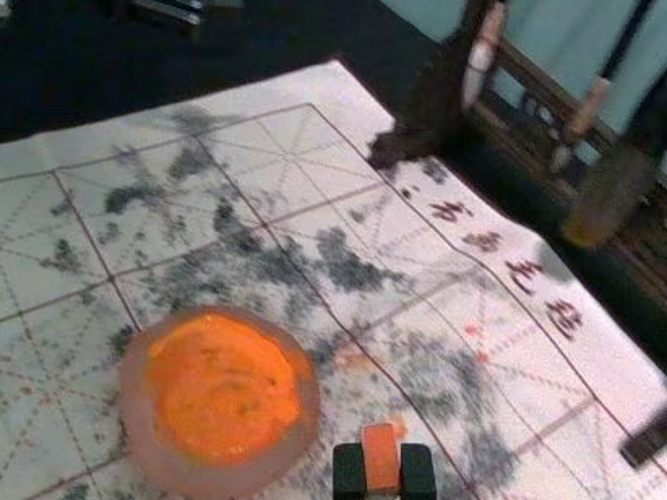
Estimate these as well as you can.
From this vantage point, how far off is point column 643, row 310?
=> 39.2 centimetres
From this vantage point, how far off is point column 382, row 460?
=> 15.4 centimetres
From this vantage point, how far off is point column 286, row 169?
=> 44.3 centimetres
From this vantage point, how far off is point column 93, row 124?
=> 44.6 centimetres
From this vantage point, how far off is point column 68, row 388?
=> 31.3 centimetres
From this vantage point, how far off is point column 318, row 344?
=> 35.0 centimetres
Find the real distance, not the image one, between point column 526, row 93 and point column 318, row 344.
=> 19.4 centimetres
